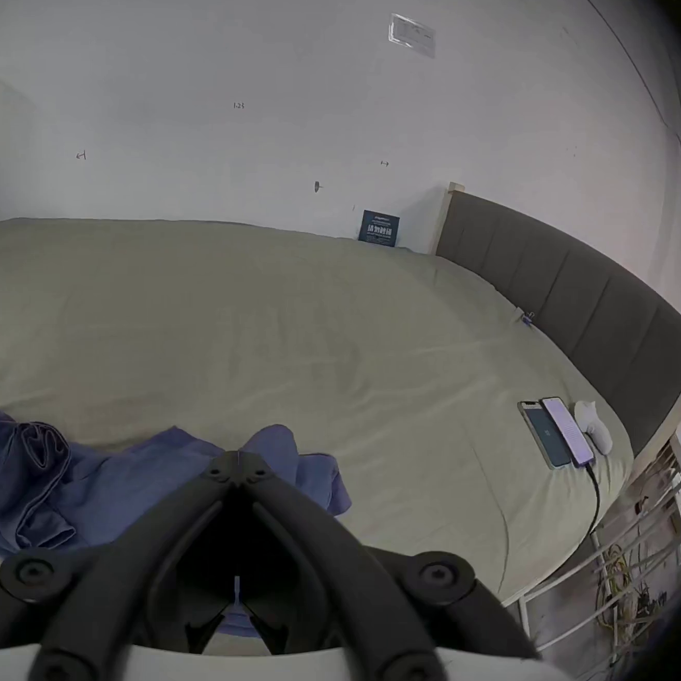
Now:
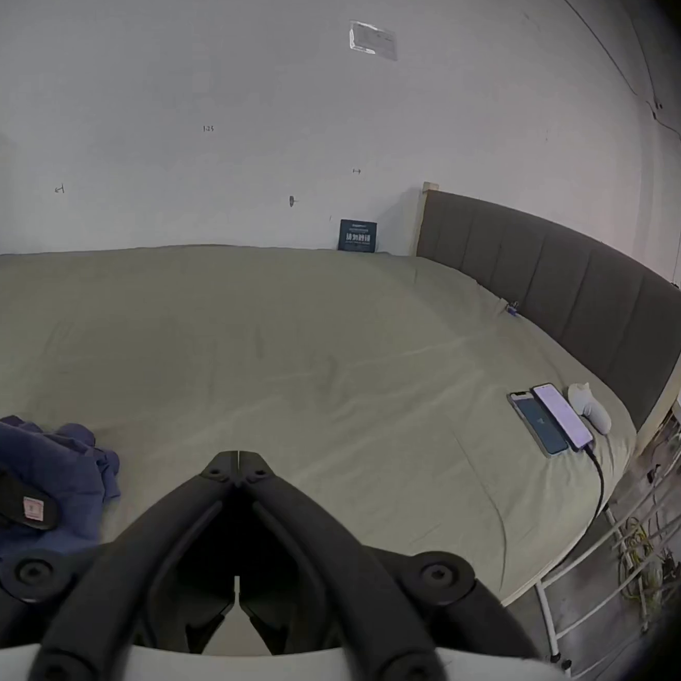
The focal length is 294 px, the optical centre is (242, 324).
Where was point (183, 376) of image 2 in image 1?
[202, 352]
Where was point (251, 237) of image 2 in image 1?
[272, 219]
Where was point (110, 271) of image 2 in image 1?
[129, 241]
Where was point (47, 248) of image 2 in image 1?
[64, 215]
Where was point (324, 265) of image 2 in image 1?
[346, 254]
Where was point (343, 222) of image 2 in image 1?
[366, 213]
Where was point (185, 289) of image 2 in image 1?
[206, 265]
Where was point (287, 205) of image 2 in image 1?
[311, 190]
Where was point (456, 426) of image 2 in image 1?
[469, 428]
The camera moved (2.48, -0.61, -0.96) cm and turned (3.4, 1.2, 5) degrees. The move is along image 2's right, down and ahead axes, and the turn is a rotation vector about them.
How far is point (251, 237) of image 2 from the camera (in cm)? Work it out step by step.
Same point in image 1: (272, 219)
Lens distortion: small
With the camera's turn undone = (272, 219) rotated by (-3.4, -1.2, -5) degrees = (257, 237)
Shift in x = 257 - 251 = 6 px, too small to triangulate
Depth by eye ≈ 115.5 cm
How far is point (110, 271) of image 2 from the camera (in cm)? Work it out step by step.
Same point in image 1: (129, 241)
Lens distortion: too large to triangulate
Depth by eye ≈ 80.0 cm
